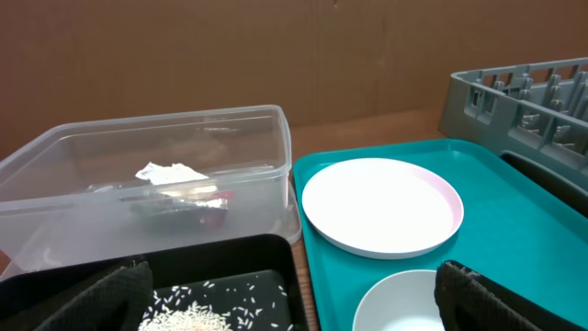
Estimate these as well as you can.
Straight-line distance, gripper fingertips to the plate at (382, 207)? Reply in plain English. The fingertips are 298 mm from the plate at (382, 207).
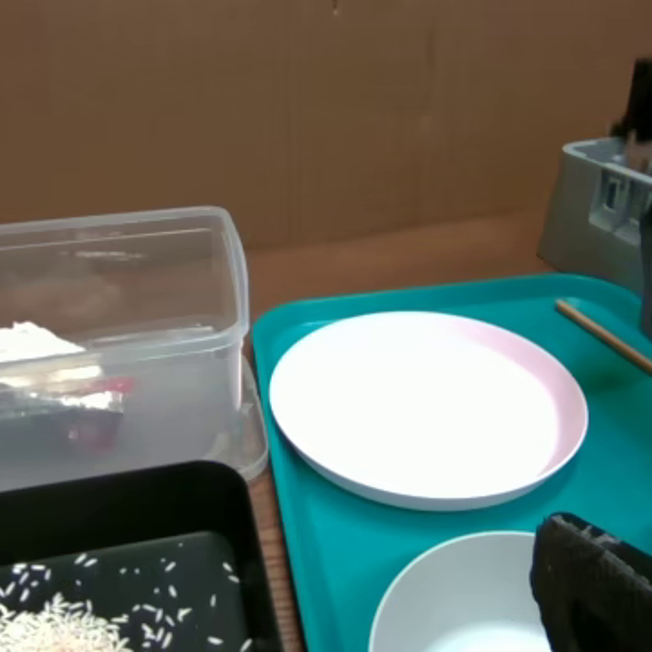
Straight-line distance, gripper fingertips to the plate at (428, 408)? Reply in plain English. The fingertips are 298 mm from the plate at (428, 408).
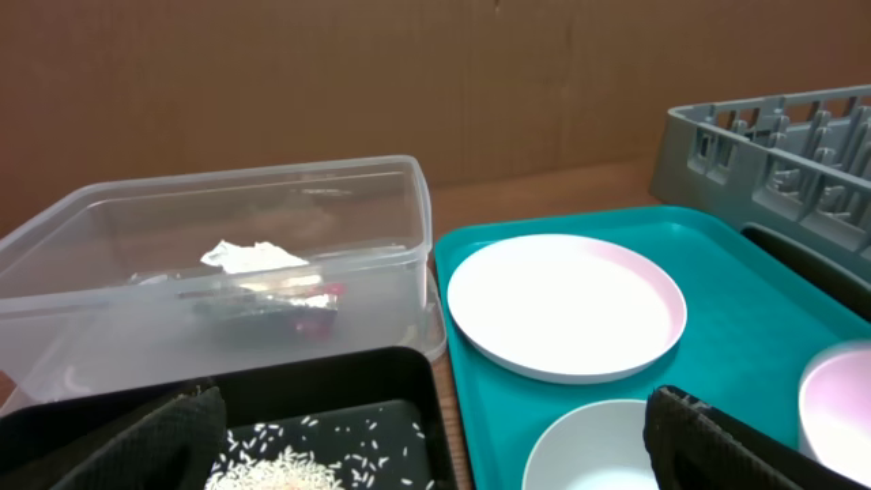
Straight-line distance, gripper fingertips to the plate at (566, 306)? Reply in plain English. The fingertips are 298 mm from the plate at (566, 306).
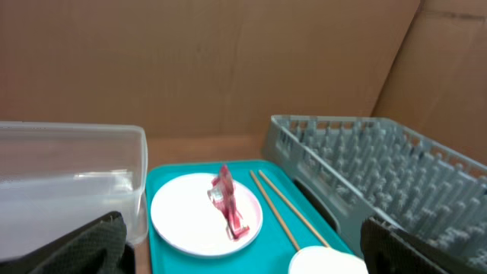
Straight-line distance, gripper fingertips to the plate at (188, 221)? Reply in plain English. The fingertips are 340 mm from the plate at (188, 221).
